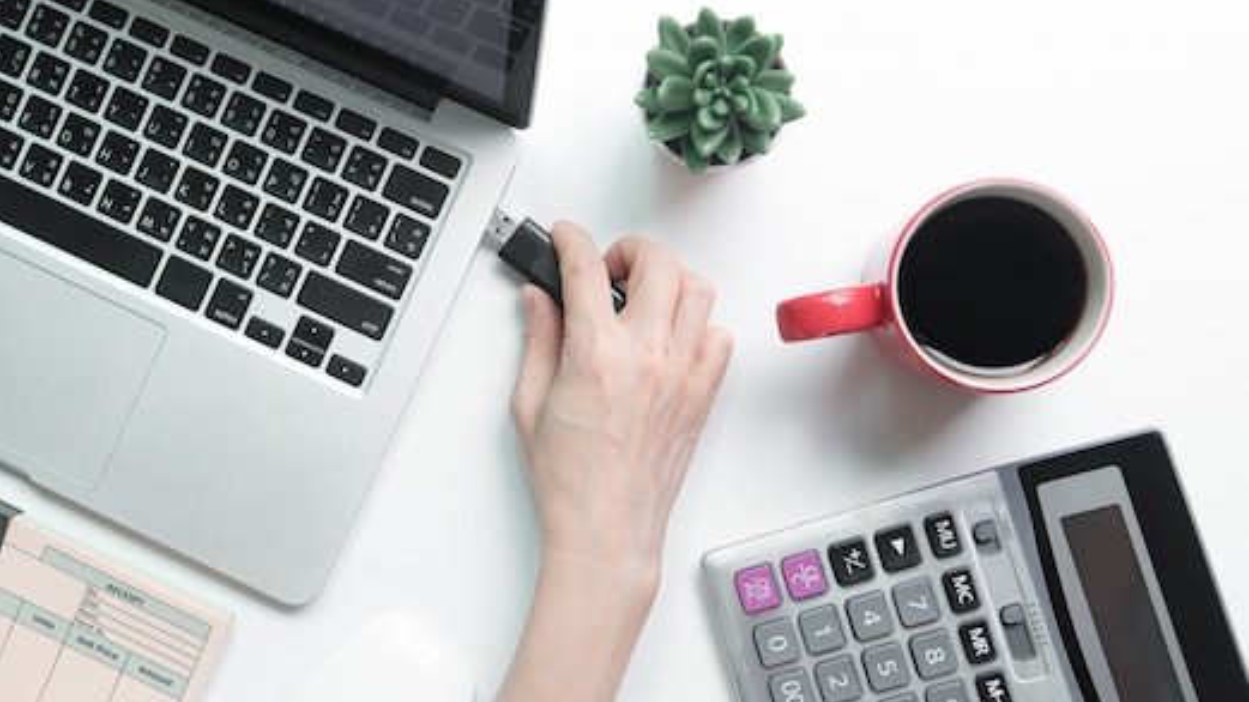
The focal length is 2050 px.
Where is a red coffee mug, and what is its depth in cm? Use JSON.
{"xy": [976, 291], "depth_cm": 84.2}
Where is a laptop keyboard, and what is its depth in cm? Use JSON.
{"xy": [135, 144], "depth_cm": 86.5}
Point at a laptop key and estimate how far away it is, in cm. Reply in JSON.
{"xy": [61, 226], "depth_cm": 86.5}
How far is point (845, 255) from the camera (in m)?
0.90
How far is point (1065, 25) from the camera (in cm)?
90.9
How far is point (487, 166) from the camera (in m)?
0.87
